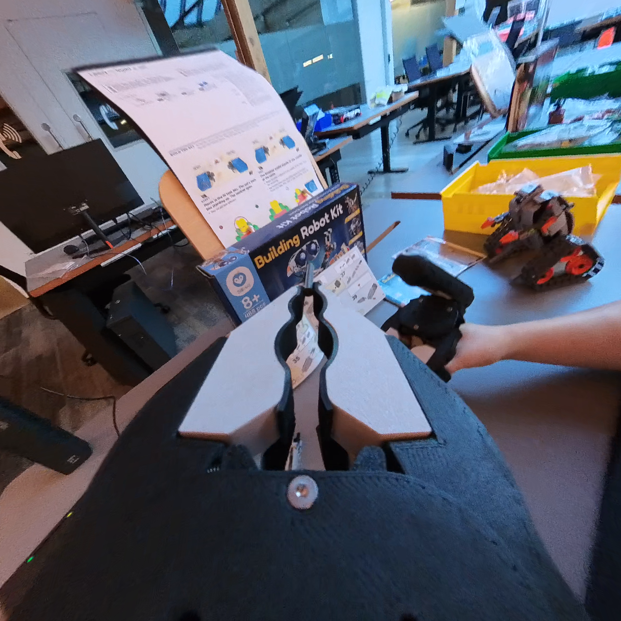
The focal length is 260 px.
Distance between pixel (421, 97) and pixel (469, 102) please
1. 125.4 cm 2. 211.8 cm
1
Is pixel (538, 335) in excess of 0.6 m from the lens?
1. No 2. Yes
1
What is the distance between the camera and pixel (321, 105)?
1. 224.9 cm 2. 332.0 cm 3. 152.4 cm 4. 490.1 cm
4
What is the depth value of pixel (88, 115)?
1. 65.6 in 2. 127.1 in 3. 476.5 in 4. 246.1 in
2
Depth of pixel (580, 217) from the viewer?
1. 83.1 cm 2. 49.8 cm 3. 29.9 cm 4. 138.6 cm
2
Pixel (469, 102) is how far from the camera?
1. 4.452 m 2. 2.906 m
1
